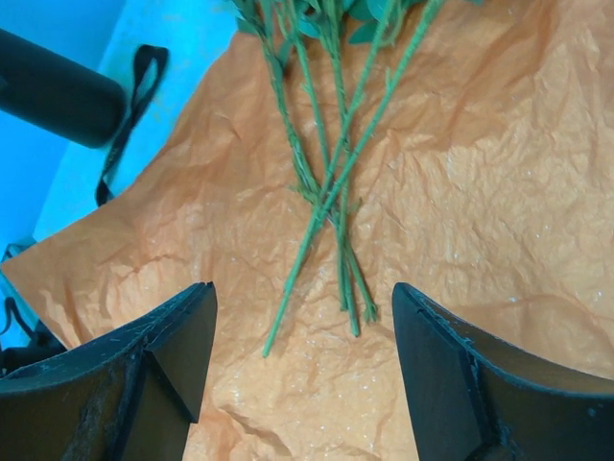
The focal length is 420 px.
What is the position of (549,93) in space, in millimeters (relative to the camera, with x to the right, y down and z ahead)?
(138, -78, 233)

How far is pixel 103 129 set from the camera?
554mm

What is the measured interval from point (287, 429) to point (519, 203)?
0.230 meters

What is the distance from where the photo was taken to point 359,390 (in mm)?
289

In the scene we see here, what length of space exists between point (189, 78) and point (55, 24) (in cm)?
29.6

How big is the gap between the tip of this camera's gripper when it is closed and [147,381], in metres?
0.070

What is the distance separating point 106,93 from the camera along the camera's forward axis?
0.544 m

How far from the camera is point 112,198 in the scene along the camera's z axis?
538mm

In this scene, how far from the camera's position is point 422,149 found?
0.286 meters

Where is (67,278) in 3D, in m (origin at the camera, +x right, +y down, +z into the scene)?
(-0.262, 0.052, 0.453)

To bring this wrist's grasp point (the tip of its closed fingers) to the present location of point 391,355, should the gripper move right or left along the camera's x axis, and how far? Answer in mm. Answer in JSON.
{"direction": "right", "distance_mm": 60}

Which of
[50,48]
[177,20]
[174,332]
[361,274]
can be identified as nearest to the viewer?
[174,332]

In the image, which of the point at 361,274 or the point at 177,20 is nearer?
the point at 361,274

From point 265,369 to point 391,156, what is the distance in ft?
0.643

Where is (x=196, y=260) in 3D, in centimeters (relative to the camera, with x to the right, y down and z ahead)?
(-10.8, 3.0, 40.7)

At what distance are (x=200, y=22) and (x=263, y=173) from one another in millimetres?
251

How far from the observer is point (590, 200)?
22.1 cm

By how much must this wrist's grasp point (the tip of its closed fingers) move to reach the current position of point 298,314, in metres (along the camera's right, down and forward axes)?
(-0.004, 0.046, 0.183)

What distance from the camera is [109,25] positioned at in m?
0.655

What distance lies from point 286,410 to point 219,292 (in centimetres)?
12.3

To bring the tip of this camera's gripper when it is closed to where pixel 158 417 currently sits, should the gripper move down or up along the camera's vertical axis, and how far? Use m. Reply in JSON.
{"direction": "down", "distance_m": 0.020}

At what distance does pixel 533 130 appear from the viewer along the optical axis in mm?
238

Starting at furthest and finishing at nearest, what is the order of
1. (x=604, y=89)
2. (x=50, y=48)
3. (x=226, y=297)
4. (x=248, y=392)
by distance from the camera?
(x=50, y=48) > (x=226, y=297) > (x=248, y=392) > (x=604, y=89)

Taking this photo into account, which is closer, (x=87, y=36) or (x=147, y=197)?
(x=147, y=197)

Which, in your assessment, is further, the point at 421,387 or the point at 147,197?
the point at 147,197

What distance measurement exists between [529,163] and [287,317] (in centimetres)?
20.7

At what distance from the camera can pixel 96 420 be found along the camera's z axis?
6.6 cm
